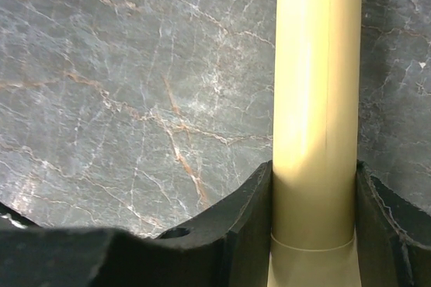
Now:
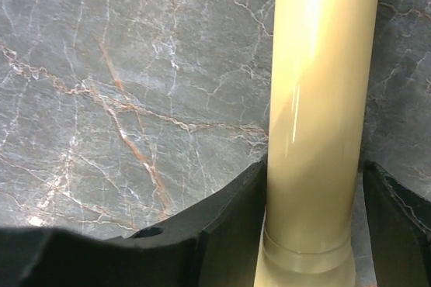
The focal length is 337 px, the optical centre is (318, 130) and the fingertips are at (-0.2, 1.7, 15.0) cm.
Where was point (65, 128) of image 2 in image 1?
[135, 149]
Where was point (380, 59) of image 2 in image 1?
[375, 69]
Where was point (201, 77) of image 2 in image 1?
[236, 98]
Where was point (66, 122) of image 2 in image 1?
[136, 144]
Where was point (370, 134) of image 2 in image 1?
[376, 135]
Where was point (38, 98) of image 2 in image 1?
[118, 126]
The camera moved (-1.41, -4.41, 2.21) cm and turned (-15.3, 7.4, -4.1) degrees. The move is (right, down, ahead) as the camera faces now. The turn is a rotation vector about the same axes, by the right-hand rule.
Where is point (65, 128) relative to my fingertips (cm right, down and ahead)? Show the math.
Same point in image 1: (135, 149)
Lens distortion: small
Without the rotation = (135, 149) rotated by (15.3, -7.4, 4.1) degrees = (70, 39)
Shift in y = 39 − 128 = -89 px
Pixels from centre = 39 − 130 = -91 px
Depth = (focal length × move down − pixels from centre × move ahead) / shift = (337 × (-4.41) − (-91) × 2.21) / (-89) = (-1486.17 − (-201.11)) / (-89) = -1285.06 / (-89) = 14.4 cm
Right of the camera = (x − centre x) × depth / focal length = (65 − 318) × 14.4 / 337 = -10.8 cm
Down from the camera = (y − centre y) × depth / focal length = (128 − 130) × 14.4 / 337 = -0.1 cm
From the fingertips = (right, down, depth) − fingertips = (-10.8, -0.1, 14.4) − (-0.2, 1.7, 15.0) = (-10.6, -1.8, -0.6) cm
Between the fingers? no
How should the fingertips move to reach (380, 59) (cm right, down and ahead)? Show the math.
Same point in image 1: (375, 69)
Lens distortion: small
Without the rotation = (375, 69) rotated by (15.3, -7.4, 4.1) degrees = (342, -26)
Shift in y = -26 − 59 = -85 px
Pixels from centre = -26 − 130 = -156 px
Depth = (focal length × move down − pixels from centre × move ahead) / shift = (337 × (-4.41) − (-156) × 2.21) / (-85) = (-1486.17 − (-344.76)) / (-85) = -1141.41 / (-85) = 13.4 cm
Right of the camera = (x − centre x) × depth / focal length = (380 − 318) × 13.4 / 337 = 2.5 cm
Down from the camera = (y − centre y) × depth / focal length = (59 − 130) × 13.4 / 337 = -2.8 cm
From the fingertips = (right, down, depth) − fingertips = (2.5, -2.8, 13.4) − (-0.2, 1.7, 15.0) = (2.7, -4.5, -1.6) cm
Between the fingers? no
